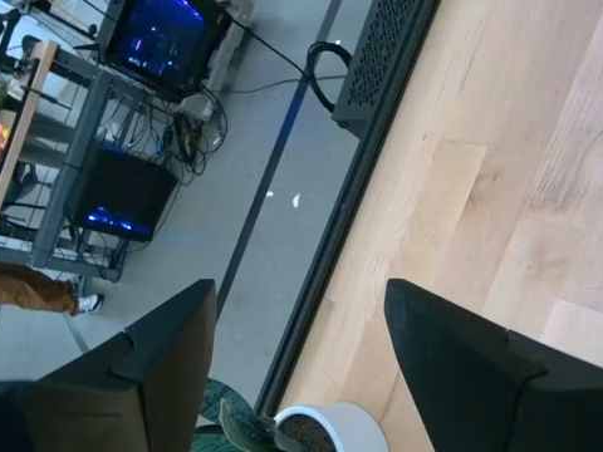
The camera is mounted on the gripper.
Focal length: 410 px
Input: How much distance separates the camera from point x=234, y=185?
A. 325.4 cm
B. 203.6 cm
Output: B
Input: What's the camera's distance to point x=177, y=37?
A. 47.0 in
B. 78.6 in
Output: B
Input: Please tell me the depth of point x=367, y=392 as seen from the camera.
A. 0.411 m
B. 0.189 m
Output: A
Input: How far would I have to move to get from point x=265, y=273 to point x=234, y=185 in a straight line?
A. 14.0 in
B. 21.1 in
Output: B
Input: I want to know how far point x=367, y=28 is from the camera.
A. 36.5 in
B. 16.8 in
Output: A
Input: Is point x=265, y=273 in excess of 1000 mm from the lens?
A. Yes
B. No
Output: A
